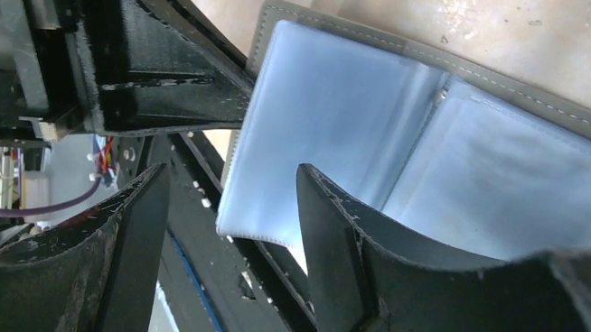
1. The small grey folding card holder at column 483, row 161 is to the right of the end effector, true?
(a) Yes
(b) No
(a)
